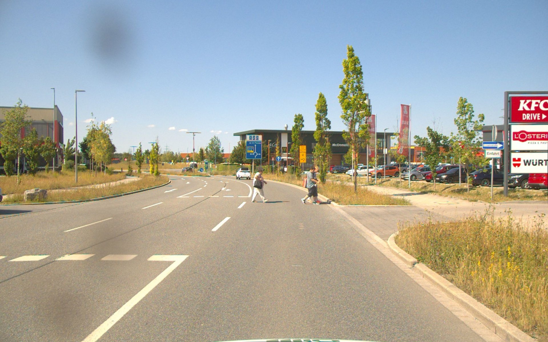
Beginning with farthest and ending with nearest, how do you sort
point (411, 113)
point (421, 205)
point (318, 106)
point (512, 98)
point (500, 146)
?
point (411, 113) → point (318, 106) → point (512, 98) → point (500, 146) → point (421, 205)

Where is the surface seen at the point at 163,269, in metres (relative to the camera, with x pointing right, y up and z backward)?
(-1.72, -1.43, -6.86)

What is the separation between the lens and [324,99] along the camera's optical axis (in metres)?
33.6

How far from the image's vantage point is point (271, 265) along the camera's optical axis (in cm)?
719

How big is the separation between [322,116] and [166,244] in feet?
84.3

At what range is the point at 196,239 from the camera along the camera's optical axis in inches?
377

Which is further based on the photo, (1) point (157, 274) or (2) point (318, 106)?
(2) point (318, 106)

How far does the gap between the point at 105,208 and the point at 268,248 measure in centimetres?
1107

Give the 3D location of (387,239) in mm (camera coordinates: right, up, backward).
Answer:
(2330, -1442, -9821)

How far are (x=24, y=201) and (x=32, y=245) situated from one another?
503 inches

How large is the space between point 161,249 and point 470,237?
546cm

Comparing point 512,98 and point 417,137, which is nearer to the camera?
point 512,98

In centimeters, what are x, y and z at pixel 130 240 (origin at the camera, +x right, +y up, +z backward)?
(-306, -141, -950)

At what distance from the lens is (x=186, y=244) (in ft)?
30.1

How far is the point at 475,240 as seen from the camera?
689 cm

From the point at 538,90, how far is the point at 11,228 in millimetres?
20366

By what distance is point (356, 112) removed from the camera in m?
22.9

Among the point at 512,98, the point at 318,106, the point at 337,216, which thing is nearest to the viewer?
the point at 337,216

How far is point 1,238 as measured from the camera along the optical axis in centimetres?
1029

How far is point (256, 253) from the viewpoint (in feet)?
27.0

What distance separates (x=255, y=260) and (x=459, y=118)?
24.9 meters

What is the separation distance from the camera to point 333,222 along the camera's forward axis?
13086 mm

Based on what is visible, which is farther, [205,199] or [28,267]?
[205,199]
